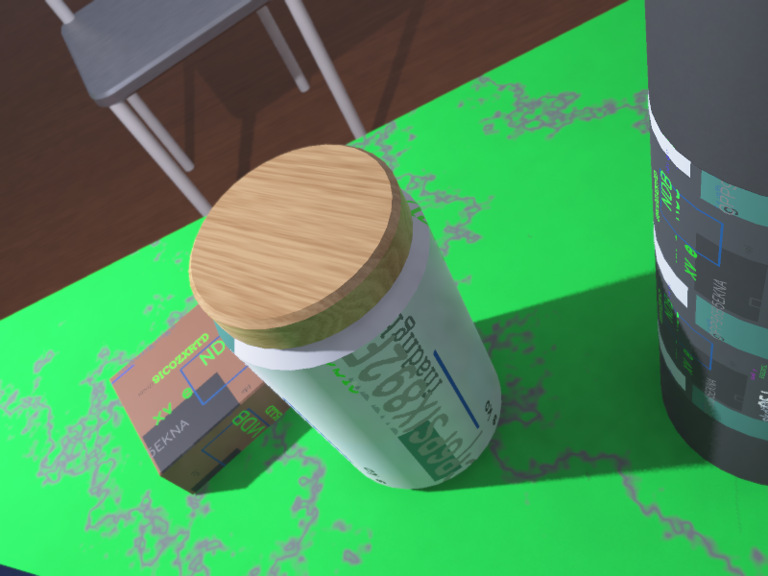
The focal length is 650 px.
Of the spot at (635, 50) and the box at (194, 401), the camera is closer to the box at (194, 401).
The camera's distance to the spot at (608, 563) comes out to 23 cm.
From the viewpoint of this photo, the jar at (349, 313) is 18 cm away.
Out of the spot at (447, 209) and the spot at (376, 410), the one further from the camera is the spot at (447, 209).
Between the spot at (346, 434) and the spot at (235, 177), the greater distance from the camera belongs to the spot at (235, 177).
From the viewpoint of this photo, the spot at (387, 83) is 167 cm away.
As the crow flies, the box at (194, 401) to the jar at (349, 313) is 16 cm.
